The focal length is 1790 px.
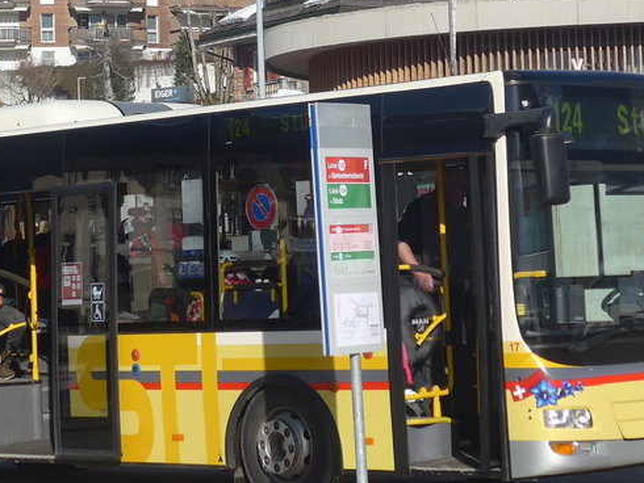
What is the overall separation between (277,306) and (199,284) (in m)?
0.76

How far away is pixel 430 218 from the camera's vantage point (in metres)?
12.3

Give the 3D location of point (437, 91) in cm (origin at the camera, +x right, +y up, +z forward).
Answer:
(78, 102, 1215)

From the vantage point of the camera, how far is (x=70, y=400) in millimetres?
13965

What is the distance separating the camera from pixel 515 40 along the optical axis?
37.3 meters

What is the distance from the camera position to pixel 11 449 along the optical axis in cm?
1446

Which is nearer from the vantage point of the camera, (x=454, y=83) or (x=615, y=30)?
(x=454, y=83)

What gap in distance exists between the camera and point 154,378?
44.0ft

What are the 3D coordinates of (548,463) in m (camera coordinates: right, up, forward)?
(1.45, -1.42, 11.66)

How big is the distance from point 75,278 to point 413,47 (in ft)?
85.1

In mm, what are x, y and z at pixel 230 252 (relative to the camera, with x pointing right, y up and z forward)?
(-663, -81, 12993)

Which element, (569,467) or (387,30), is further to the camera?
(387,30)

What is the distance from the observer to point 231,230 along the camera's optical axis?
1297 cm

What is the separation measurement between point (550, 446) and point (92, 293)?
4.01 m

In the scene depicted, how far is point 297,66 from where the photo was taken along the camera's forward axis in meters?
44.3

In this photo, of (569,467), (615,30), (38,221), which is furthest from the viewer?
(615,30)

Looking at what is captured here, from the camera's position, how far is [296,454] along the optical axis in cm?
1276

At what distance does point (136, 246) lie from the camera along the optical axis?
13.6 m

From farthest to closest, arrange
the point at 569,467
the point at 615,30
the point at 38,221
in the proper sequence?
the point at 615,30
the point at 38,221
the point at 569,467

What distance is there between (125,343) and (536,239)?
11.6ft

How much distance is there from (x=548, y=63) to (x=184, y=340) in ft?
80.2

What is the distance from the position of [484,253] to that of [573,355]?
33.9 inches

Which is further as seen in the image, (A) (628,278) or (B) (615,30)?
(B) (615,30)
